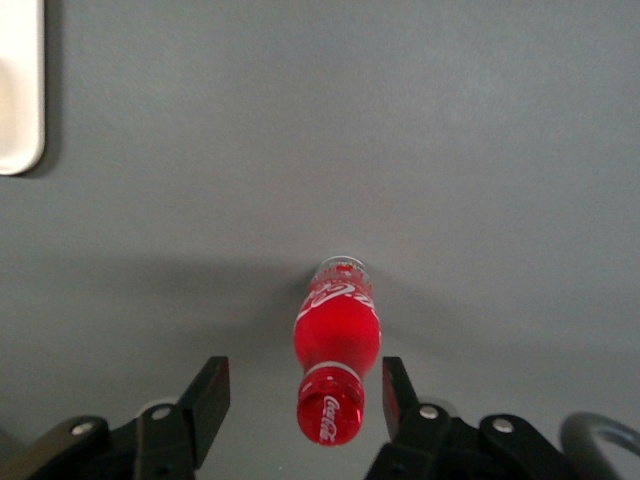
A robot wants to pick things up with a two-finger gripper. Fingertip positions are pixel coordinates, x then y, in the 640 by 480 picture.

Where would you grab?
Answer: [[279, 358], [387, 365]]

